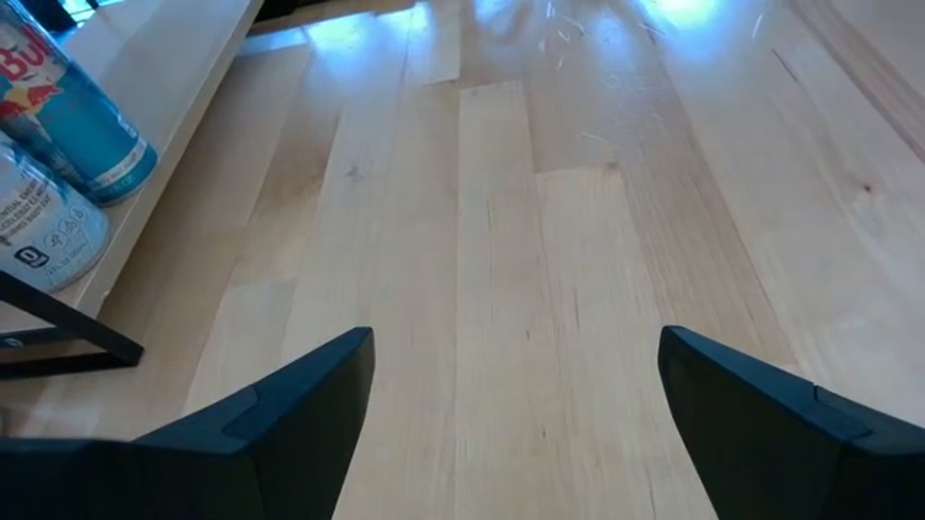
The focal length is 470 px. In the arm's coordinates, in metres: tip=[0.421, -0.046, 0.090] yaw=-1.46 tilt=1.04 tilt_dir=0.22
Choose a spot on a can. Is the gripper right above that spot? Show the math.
Can: pixel (62, 120)
Going straight down, the gripper lands at: (540, 464)
Offset right in the image ~ -0.213 m
Offset up in the image ~ 0.145 m
Image right, in the arm's axes = (cos(yaw), sin(yaw)) = (cos(-1.46), sin(-1.46)) = (0.111, -0.994)
Image up, in the arm's axes = (-sin(yaw), cos(yaw)) = (0.994, 0.111)
Move = offset right * image right + offset up * image up = -0.213 * (0.111, -0.994) + 0.145 * (0.994, 0.111) = (0.120, 0.228) m
New position = tip + move = (0.421, -0.046) + (0.120, 0.228) = (0.541, 0.182) m
Distance to move = sqrt(0.120**2 + 0.228**2) = 0.258 m
Lined up (within 0.02 m)? 0.258 >= 0.02, so no
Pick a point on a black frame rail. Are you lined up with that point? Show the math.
Black frame rail: pixel (75, 325)
Going straight down, the gripper lands at: (540, 464)
Offset right in the image ~ -0.210 m
Offset up in the image ~ 0.062 m
Image right, in the arm's axes = (cos(yaw), sin(yaw)) = (cos(-1.46), sin(-1.46)) = (0.111, -0.994)
Image up, in the arm's axes = (-sin(yaw), cos(yaw)) = (0.994, 0.111)
Move = offset right * image right + offset up * image up = -0.210 * (0.111, -0.994) + 0.062 * (0.994, 0.111) = (0.038, 0.216) m
New position = tip + move = (0.421, -0.046) + (0.038, 0.216) = (0.459, 0.170) m
Distance to move = sqrt(0.038**2 + 0.216**2) = 0.219 m
Lined up (within 0.02 m)? 0.219 >= 0.02, so no
